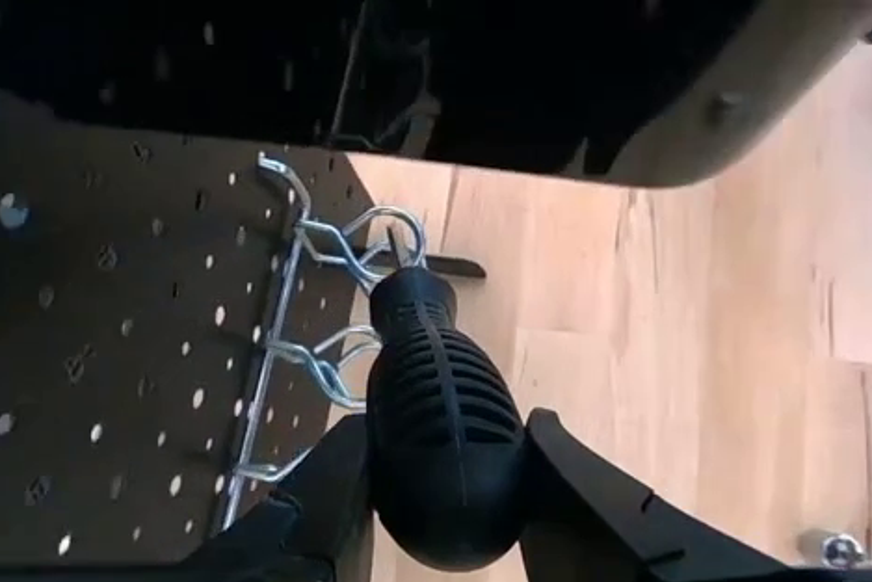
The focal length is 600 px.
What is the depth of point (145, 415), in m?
0.156
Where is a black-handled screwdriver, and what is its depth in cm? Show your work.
Location: (441, 432)
Opposite edges: (367, 419), (519, 419)
Size in the image = 519 − 367 = 152 px
True size ≈ 2.5 cm
Distance = focal length × true size / size in the image = 600 × 2.5 / 152 = 9.9 cm
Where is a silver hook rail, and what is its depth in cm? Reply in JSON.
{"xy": [298, 354], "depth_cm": 22.5}
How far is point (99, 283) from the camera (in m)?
0.132
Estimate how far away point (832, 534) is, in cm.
25.7
